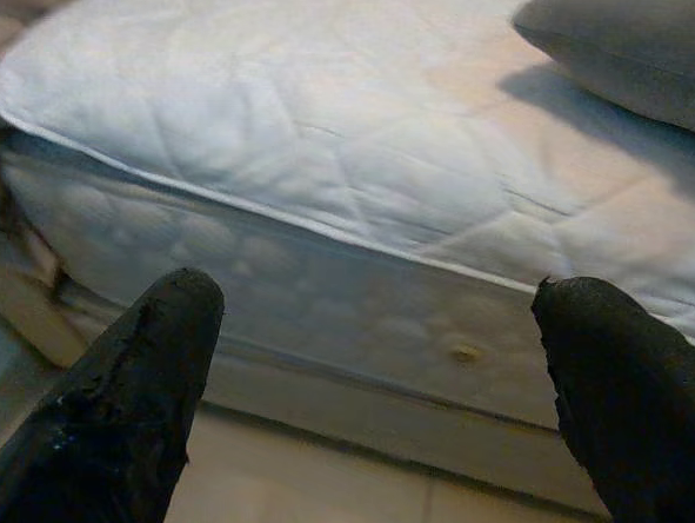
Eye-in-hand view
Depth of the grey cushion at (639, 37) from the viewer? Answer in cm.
Roughly 32.8 centimeters from the viewpoint.

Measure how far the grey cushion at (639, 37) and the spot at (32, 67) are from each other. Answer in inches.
Just about 20.0 inches.

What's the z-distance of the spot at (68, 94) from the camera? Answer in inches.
Estimated at 16.8 inches.

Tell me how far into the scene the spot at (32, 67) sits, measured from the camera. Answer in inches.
Roughly 17.3 inches from the viewpoint.

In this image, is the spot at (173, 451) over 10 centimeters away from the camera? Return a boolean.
false

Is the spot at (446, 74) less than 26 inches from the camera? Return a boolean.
true

